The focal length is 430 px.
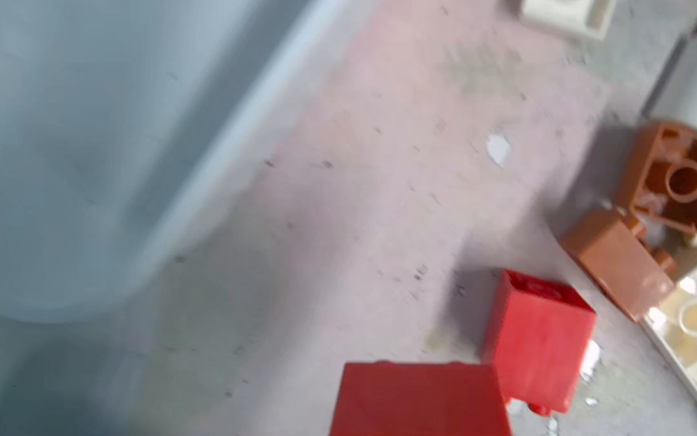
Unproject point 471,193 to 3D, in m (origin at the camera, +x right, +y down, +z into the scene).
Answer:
(0.053, -0.009, 0.178)

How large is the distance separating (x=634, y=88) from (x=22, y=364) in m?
0.31

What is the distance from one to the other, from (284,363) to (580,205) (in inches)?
5.86

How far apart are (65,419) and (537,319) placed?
0.773ft

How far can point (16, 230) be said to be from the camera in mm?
192

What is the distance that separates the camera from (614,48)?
157mm

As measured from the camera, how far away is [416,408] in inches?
2.95

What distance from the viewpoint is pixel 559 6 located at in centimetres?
15.3

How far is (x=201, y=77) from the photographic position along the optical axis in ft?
0.65

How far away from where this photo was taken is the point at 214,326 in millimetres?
215

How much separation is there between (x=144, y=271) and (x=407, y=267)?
99mm

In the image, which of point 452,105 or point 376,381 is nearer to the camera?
point 376,381

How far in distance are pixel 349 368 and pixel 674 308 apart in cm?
13.5

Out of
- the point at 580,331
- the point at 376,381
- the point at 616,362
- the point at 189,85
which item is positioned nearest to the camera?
the point at 376,381

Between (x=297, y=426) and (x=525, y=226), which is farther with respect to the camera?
(x=297, y=426)

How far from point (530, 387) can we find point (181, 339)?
0.526 ft

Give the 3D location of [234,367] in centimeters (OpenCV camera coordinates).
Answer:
(-5.2, 6.6, 21.6)

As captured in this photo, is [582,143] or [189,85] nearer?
[582,143]

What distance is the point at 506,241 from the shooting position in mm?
177

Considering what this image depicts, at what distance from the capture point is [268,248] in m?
0.20

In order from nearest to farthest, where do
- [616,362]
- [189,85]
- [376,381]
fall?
1. [376,381]
2. [616,362]
3. [189,85]

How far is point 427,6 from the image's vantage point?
0.17 meters

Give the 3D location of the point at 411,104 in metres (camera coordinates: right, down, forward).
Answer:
(0.027, -0.045, 0.179)
